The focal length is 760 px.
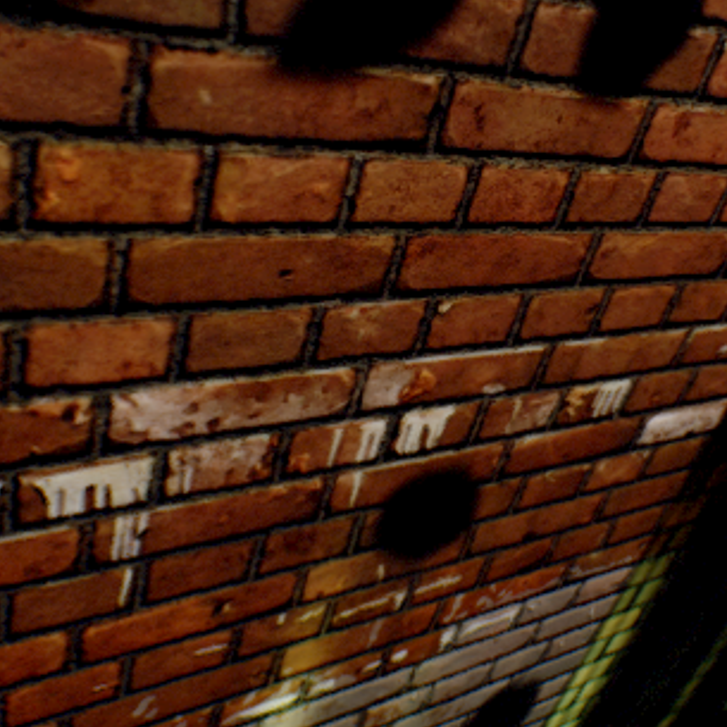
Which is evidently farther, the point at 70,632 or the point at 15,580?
the point at 70,632

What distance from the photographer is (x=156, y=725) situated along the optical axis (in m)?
1.36

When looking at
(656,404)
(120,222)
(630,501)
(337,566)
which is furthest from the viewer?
(630,501)

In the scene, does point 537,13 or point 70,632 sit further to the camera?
point 70,632

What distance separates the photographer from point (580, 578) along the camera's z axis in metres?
1.72

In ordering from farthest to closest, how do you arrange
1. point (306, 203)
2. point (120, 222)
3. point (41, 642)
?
point (41, 642) → point (306, 203) → point (120, 222)

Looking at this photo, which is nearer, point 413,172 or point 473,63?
point 473,63

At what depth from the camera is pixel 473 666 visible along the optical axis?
1.76 meters

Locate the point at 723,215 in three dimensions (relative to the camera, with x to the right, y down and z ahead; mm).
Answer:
(560, -229, 1114)

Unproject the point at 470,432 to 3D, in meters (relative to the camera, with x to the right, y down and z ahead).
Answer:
(0.17, 0.10, 1.21)

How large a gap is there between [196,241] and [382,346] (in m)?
0.31

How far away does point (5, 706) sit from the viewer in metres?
1.17

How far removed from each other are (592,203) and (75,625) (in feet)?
2.86

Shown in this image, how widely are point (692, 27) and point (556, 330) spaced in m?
0.47

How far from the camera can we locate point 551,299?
1.08 m

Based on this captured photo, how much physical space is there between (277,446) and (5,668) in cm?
44

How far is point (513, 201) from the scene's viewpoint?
0.92 metres

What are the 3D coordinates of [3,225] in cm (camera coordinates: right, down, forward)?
(-32, -13, 70)

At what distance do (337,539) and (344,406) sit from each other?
0.28m

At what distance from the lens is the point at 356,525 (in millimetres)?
1238

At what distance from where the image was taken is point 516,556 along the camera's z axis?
5.02 ft

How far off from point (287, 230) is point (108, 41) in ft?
0.88

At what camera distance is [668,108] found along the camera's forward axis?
0.92 meters
